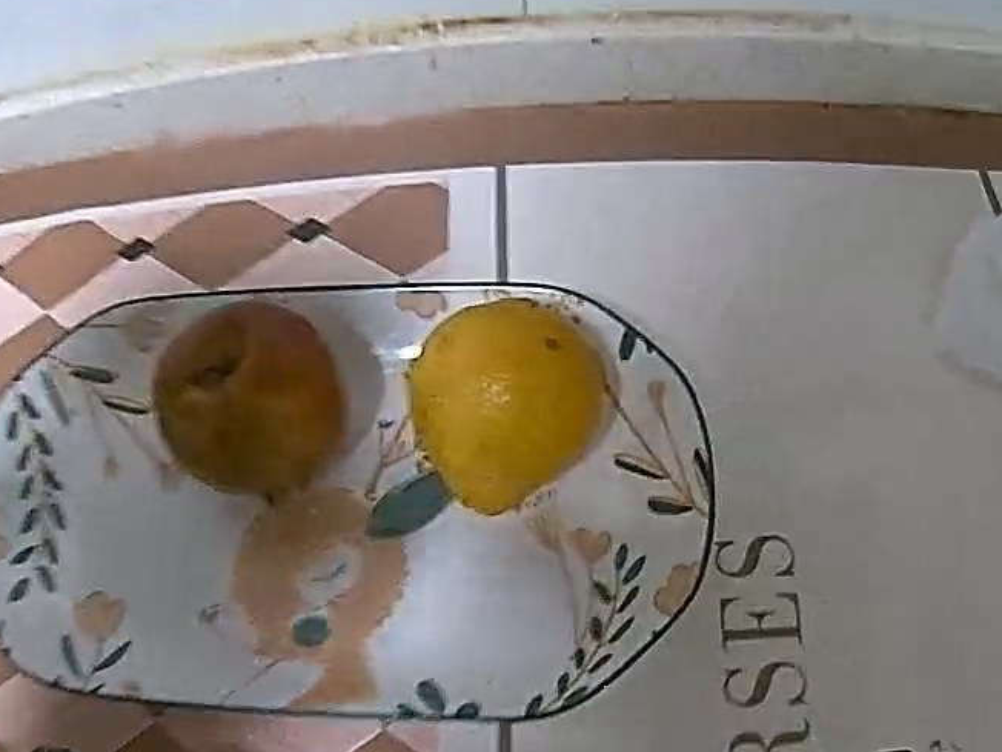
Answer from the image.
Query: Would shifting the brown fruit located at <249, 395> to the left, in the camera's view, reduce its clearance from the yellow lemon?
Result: No
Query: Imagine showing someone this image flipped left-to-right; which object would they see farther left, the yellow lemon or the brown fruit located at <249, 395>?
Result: The yellow lemon
